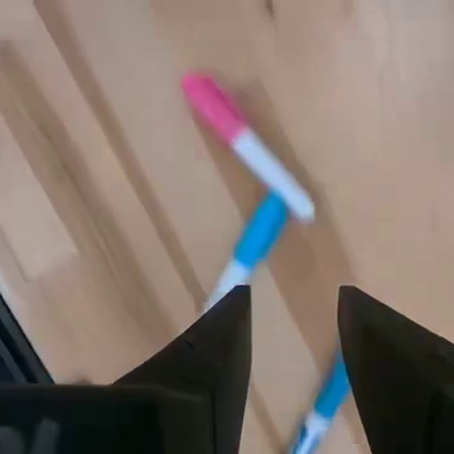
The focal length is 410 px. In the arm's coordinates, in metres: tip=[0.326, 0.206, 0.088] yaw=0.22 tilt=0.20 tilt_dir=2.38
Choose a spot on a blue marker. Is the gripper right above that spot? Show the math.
Blue marker: at (270, 218)
Going straight down, the gripper lands at: (300, 228)
Offset right in the image ≈ -0.014 m
Offset up in the image ≈ 0.006 m
Image right, in the arm's axes = (cos(yaw), sin(yaw)) = (cos(0.22), sin(0.22)) = (0.976, 0.218)
Image up, in the arm's axes = (-sin(yaw), cos(yaw)) = (-0.218, 0.976)
Move = offset right · image right + offset up · image up = -0.014 · (0.976, 0.218) + 0.006 · (-0.218, 0.976) = (-0.015, 0.003) m
Goal = tip + move = (0.326, 0.206) + (-0.015, 0.003) = (0.311, 0.209) m
Distance to move = √((-0.015)² + 0.003²) = 0.015 m
Lined up (within 0.02 m)? 0.015 < 0.02, so yes
